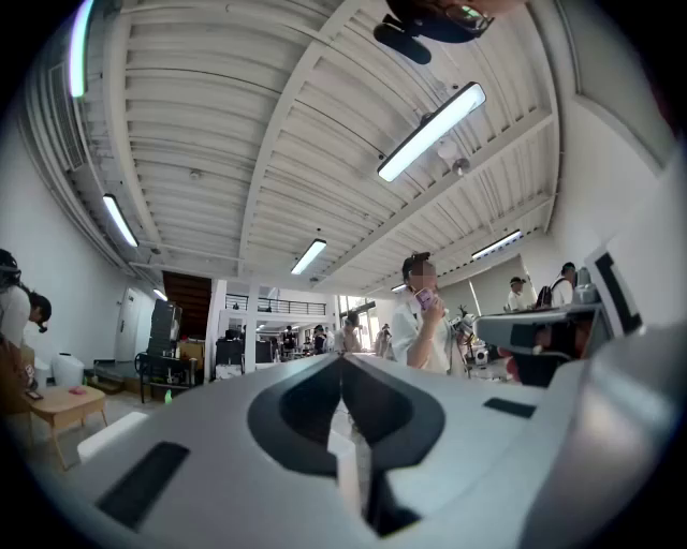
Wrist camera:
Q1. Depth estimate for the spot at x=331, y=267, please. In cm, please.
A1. It's roughly 361.1 cm from the lens.

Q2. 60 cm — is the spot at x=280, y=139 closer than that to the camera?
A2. No.

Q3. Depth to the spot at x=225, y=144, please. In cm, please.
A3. It's 109.4 cm away.

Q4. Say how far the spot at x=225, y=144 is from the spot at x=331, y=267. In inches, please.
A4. I get 113.3 in.

